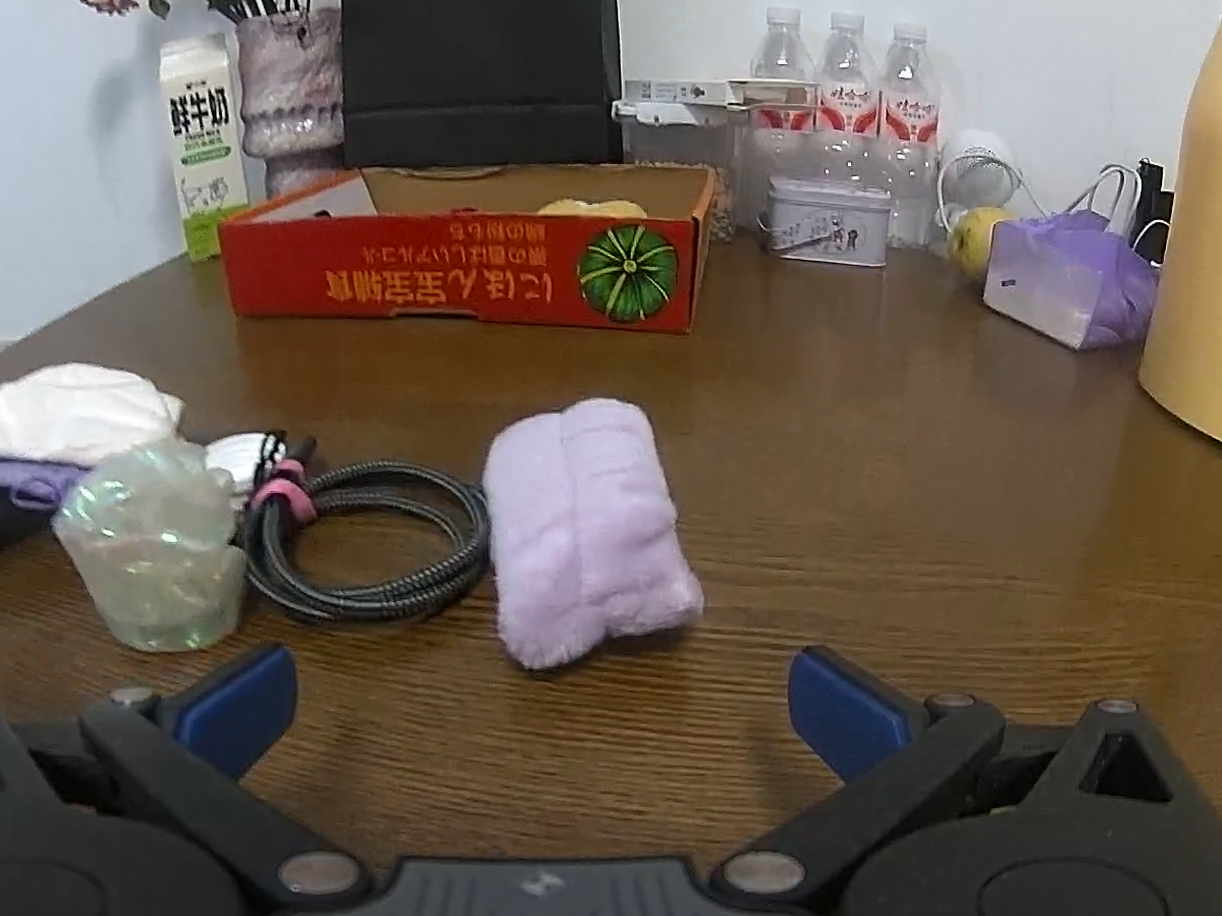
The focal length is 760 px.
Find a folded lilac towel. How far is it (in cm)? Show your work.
Pixel: (585, 528)
Opposite edges: (490, 559), (672, 502)
Size in pixels = √((672 − 490)² + (559 − 502)²) = 191 px
Physical size ≈ 5.2 cm
Depth = focal length × physical size / size in pixels = 760 × 5.2 / 191 = 20.7 cm
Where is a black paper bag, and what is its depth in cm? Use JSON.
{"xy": [480, 34], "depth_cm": 58.7}
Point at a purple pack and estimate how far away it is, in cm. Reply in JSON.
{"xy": [1069, 283], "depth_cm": 41.9}
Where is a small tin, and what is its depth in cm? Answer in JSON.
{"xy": [827, 227], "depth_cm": 57.9}
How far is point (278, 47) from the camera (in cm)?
61.0
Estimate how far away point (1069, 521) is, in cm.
26.3
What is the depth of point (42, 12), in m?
0.744
